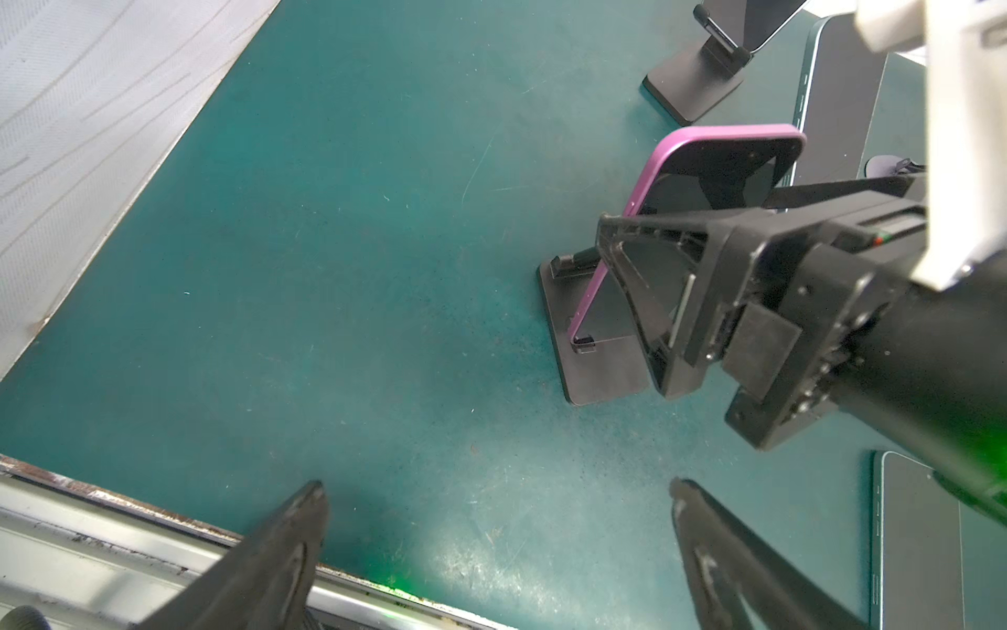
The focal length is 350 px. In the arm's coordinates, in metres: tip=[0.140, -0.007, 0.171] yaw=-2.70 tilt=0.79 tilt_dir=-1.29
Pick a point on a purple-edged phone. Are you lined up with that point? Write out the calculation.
Purple-edged phone: at (711, 167)
Where the gripper would land, going straight down: (458, 454)
Error right in the image: about 0.090 m
Error up in the image: about 0.111 m
Image right, in the arm's axes = (cos(yaw), sin(yaw)) = (cos(-2.70), sin(-2.70)) = (-0.904, -0.427)
Image up, in the arm's axes = (-sin(yaw), cos(yaw)) = (0.427, -0.904)
Move = error right * image right + error up * image up = 0.090 * (-0.904, -0.427) + 0.111 * (0.427, -0.904) = (-0.034, -0.139) m
New position = tip + move = (0.140, -0.007) + (-0.034, -0.139) = (0.106, -0.146) m
Distance to move = sqrt((-0.034)^2 + (-0.139)^2) = 0.143 m
Lined up (within 0.02 m)? 0.143 >= 0.02, so no
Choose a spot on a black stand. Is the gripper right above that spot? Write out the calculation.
Black stand: at (603, 368)
Where the gripper would land, going straight down: (458, 454)
Error right in the image: about 0.114 m
Error up in the image: about 0.058 m
Image right, in the arm's axes = (cos(yaw), sin(yaw)) = (cos(-2.70), sin(-2.70)) = (-0.904, -0.427)
Image up, in the arm's axes = (-sin(yaw), cos(yaw)) = (0.427, -0.904)
Move = error right * image right + error up * image up = 0.114 * (-0.904, -0.427) + 0.058 * (0.427, -0.904) = (-0.078, -0.101) m
New position = tip + move = (0.140, -0.007) + (-0.078, -0.101) = (0.062, -0.108) m
Distance to move = sqrt((-0.078)^2 + (-0.101)^2) = 0.128 m
Lined up (within 0.02 m)? 0.128 >= 0.02, so no
